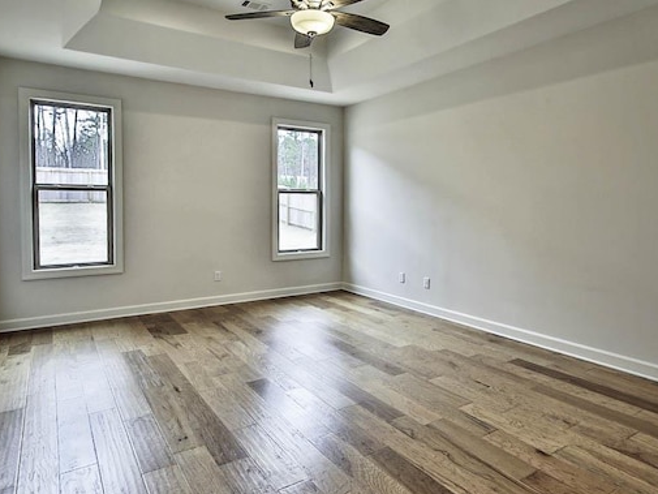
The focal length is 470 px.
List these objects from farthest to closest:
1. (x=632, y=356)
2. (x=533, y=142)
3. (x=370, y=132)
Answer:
(x=370, y=132) > (x=533, y=142) > (x=632, y=356)

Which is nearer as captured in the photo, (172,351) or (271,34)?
(172,351)

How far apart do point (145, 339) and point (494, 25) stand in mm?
3947

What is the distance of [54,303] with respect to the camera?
15.3ft

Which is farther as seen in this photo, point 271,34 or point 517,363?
point 271,34

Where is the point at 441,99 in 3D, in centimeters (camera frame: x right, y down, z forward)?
(119, -156, 500)

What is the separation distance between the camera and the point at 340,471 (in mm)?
2172

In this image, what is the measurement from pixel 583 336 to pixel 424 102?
2919mm

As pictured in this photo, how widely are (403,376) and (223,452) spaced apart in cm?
151

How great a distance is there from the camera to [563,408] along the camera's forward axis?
9.44 feet

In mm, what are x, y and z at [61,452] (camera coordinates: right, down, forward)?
(-1346, 1038, 2319)

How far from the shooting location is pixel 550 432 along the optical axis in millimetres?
2574

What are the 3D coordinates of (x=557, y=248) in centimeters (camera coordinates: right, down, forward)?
(194, 1, 397)

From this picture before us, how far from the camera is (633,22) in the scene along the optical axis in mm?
3385

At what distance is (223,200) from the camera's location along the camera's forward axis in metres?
5.61

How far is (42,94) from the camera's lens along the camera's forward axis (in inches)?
177

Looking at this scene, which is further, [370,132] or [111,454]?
[370,132]

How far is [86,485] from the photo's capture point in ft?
6.70

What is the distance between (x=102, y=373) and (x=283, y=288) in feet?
9.79

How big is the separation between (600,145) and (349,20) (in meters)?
2.14

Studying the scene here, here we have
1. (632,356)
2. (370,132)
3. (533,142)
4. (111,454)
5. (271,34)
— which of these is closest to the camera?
(111,454)

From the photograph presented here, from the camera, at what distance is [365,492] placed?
2012 mm

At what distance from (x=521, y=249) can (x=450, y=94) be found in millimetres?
1795
